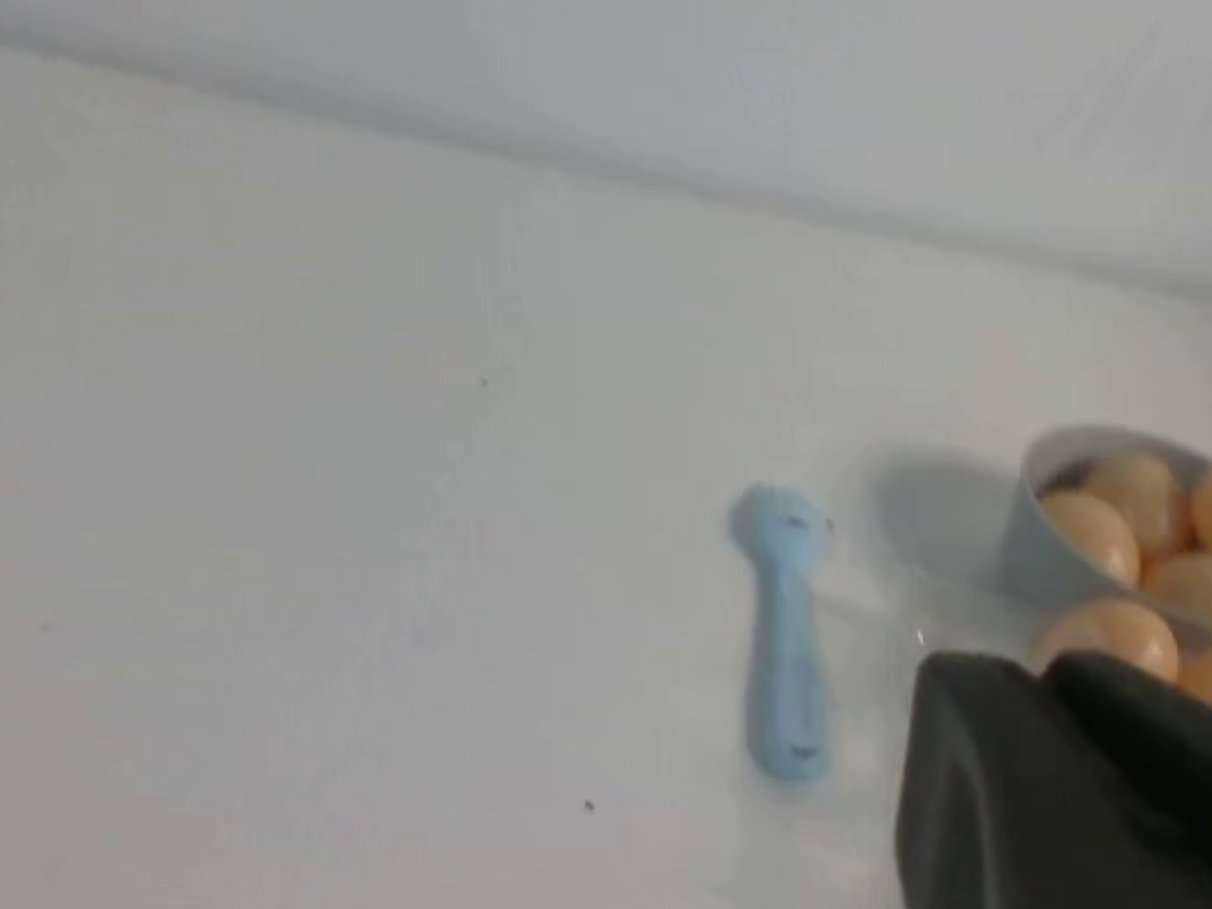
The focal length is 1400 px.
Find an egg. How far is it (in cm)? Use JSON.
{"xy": [1090, 521], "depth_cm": 53.8}
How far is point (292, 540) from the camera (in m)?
0.506
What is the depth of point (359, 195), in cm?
71.7
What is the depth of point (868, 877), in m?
0.437
